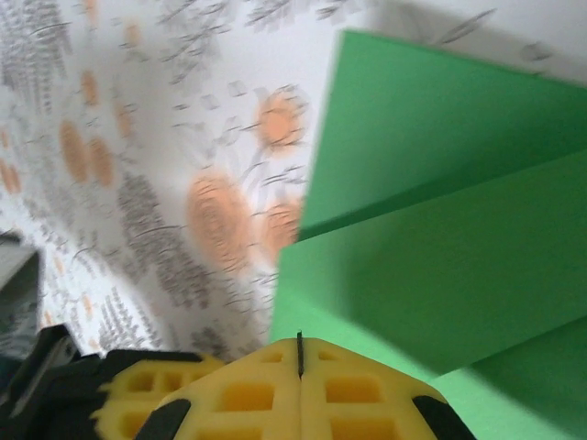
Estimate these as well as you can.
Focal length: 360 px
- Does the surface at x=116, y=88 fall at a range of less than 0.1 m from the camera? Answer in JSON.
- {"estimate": false}
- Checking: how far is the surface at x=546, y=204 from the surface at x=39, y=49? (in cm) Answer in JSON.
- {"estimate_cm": 28.2}
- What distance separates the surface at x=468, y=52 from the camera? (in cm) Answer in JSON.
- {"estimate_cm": 7.2}
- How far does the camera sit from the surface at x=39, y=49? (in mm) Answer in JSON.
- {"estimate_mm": 223}
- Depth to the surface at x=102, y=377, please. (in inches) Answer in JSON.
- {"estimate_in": 5.3}
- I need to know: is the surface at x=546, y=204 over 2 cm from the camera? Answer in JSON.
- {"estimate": true}
